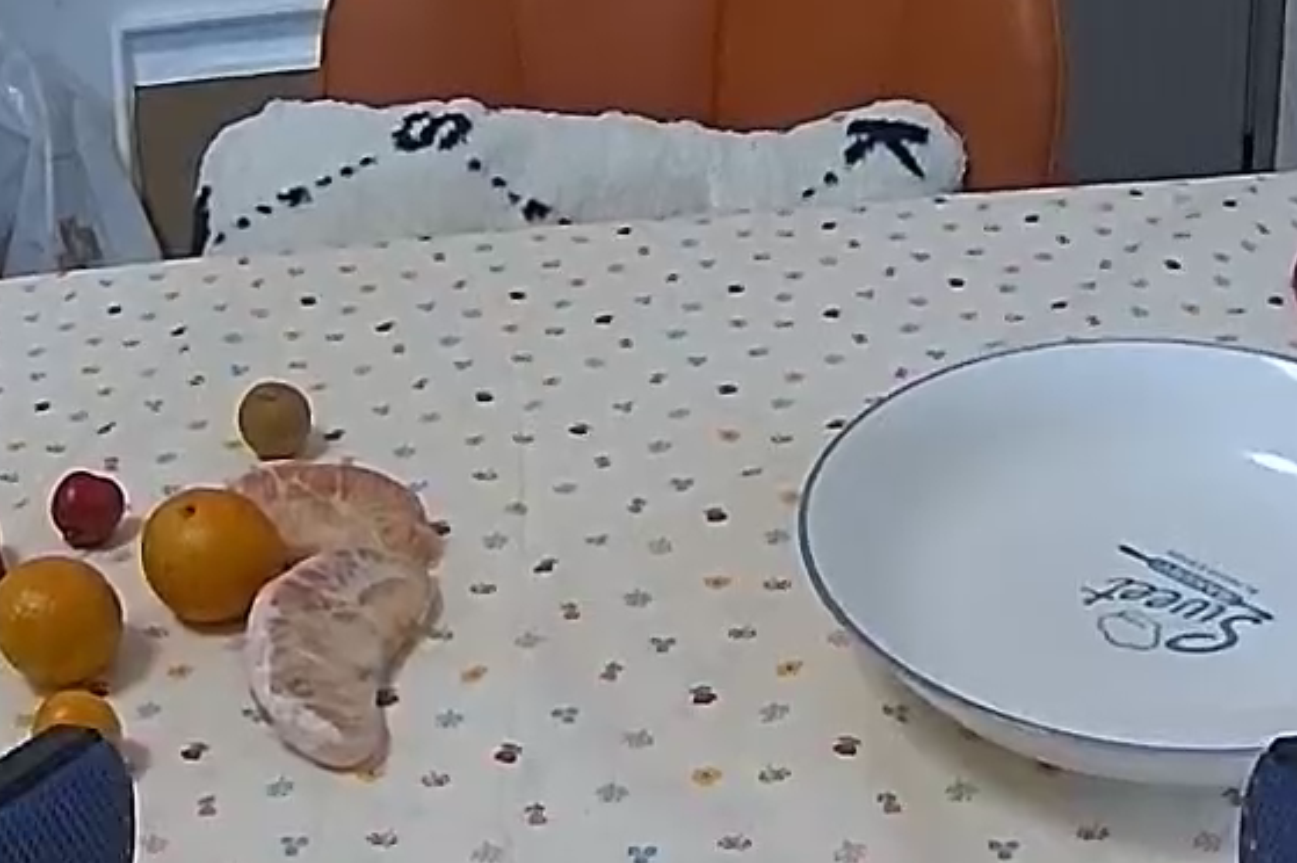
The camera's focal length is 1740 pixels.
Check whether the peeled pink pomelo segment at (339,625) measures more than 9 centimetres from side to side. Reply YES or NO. NO
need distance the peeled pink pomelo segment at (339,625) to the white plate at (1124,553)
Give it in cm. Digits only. 23.3
